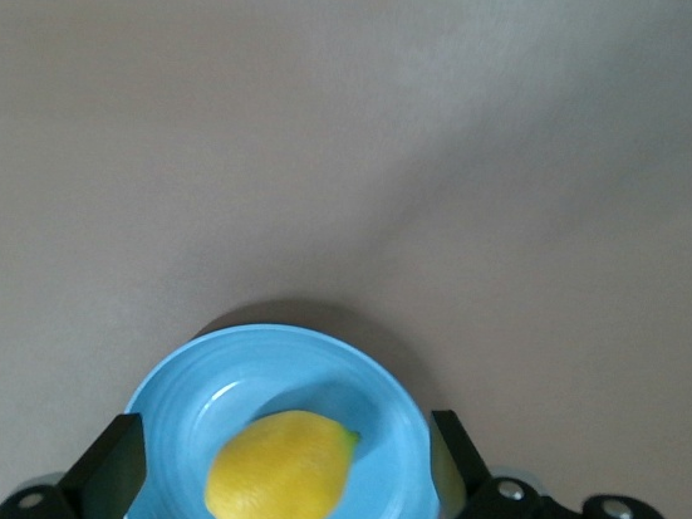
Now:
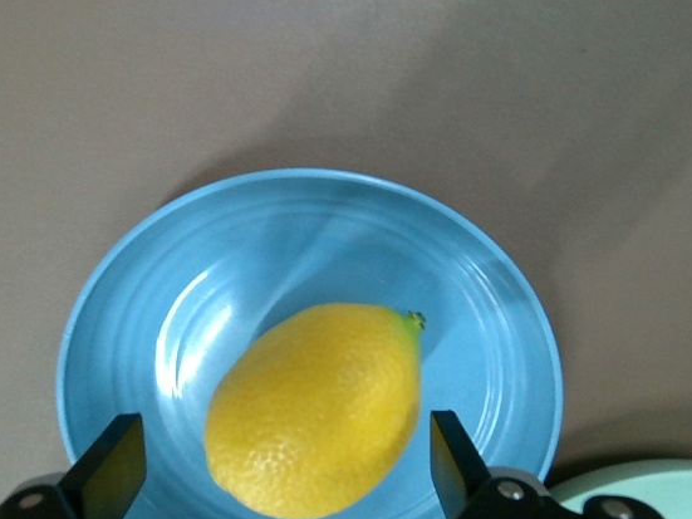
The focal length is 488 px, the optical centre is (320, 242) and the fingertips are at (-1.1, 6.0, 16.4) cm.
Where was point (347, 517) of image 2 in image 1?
out of view
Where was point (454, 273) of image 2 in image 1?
[388, 410]
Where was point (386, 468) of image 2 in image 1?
out of view
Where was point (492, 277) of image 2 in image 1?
[411, 420]
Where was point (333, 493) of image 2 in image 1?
out of view
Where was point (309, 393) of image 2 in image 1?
[278, 467]
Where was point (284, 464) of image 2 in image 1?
[254, 506]
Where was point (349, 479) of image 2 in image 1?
out of view
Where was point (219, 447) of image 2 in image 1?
[217, 485]
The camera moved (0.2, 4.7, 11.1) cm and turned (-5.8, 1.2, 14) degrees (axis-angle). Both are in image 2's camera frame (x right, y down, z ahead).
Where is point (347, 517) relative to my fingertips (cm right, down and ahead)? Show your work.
Match in image 1: out of view, so can't triangulate
Estimated depth ≈ 22.0 cm
Right of the camera = (x - centre x) × depth / focal length = (347 - 320) × 22.0 / 488 = 1.2 cm
Down from the camera = (y - centre y) × depth / focal length = (517 - 242) × 22.0 / 488 = 12.4 cm
Offset = (right, down, depth) - fingertips = (1.2, 12.4, 22.0) - (-1.1, 6.0, 16.4) = (2.3, 6.4, 5.6) cm
Would the fingertips close on that exact spot? no
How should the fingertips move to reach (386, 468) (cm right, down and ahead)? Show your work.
Match in image 1: out of view, so can't triangulate
Estimated depth ≈ 16.3 cm
Right of the camera = (x - centre x) × depth / focal length = (386 - 320) × 16.3 / 488 = 2.2 cm
Down from the camera = (y - centre y) × depth / focal length = (468 - 242) × 16.3 / 488 = 7.5 cm
Offset = (right, down, depth) - fingertips = (2.2, 7.5, 16.3) - (-1.1, 6.0, 16.4) = (3.3, 1.5, -0.1) cm
Would the fingertips close on that exact spot? maybe
